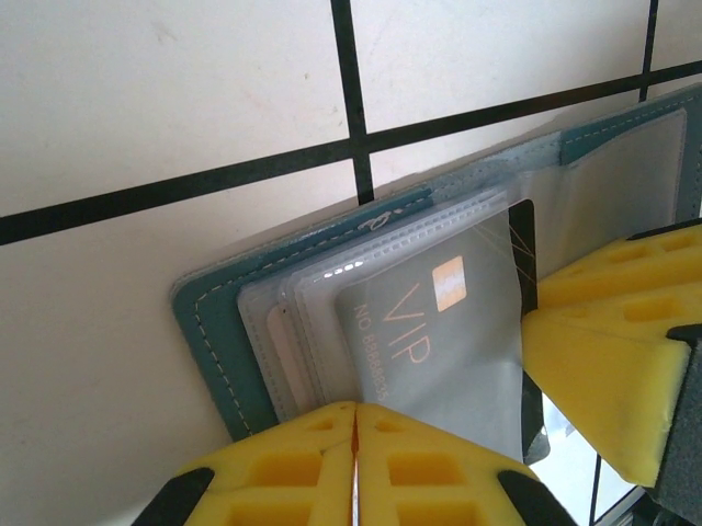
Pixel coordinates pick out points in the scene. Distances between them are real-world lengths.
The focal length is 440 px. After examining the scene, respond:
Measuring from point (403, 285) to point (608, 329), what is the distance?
42 millimetres

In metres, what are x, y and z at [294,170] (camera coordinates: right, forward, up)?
(-0.010, 0.082, 0.018)

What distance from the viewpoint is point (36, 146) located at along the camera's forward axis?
0.06m

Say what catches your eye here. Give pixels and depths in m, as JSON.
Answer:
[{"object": "grey VIP card", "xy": [427, 351], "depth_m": 0.098}]

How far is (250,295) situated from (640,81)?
5.07 inches

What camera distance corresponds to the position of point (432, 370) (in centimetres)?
10.1

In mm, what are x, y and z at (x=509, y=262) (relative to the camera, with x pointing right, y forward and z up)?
(39, 106, 1)

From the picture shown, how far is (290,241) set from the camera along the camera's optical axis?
0.270 ft

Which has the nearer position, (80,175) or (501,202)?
(80,175)

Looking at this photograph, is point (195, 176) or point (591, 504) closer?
point (195, 176)

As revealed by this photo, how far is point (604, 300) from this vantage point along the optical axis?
0.329 ft

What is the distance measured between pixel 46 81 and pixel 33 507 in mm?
72

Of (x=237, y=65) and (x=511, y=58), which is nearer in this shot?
(x=237, y=65)

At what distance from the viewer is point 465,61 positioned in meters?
0.09

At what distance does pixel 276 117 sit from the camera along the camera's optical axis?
77 mm

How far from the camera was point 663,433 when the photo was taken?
0.08 meters

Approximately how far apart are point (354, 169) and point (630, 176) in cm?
9.9

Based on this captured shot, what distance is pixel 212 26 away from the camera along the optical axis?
2.68 inches
